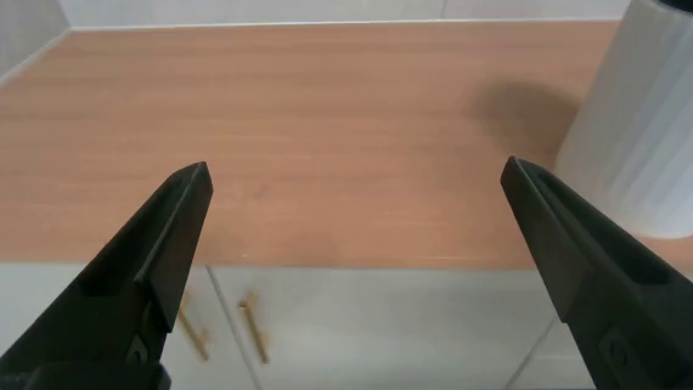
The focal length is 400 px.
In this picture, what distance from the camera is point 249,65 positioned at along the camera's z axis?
658 mm

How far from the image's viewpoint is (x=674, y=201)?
0.347 metres

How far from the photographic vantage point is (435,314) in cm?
44.4

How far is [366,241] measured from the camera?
39.0 cm

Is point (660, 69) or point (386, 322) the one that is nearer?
point (660, 69)

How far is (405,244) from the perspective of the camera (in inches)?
15.23

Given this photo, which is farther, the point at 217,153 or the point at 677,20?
the point at 217,153

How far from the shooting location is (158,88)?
60.6 cm

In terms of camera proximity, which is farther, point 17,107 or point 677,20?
point 17,107

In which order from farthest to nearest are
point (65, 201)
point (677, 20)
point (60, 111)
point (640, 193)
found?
point (60, 111), point (65, 201), point (640, 193), point (677, 20)

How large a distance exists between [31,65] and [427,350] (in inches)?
32.14

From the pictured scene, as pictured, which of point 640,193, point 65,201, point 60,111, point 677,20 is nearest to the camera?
point 677,20

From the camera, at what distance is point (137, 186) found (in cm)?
44.5

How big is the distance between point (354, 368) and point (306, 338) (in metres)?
0.130

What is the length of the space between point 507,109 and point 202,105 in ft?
1.432

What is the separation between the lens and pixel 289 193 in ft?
1.433

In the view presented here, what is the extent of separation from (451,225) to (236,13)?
2.082ft

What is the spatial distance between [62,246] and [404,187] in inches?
14.26

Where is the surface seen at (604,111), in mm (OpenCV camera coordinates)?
(225, -73, 351)

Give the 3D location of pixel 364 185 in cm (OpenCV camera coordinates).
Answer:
(1.8, -1.1, 44.7)

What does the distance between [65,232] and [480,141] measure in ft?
1.602

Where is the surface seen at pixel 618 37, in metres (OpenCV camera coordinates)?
(0.223, -0.130, 0.329)

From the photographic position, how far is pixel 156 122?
1.763 feet
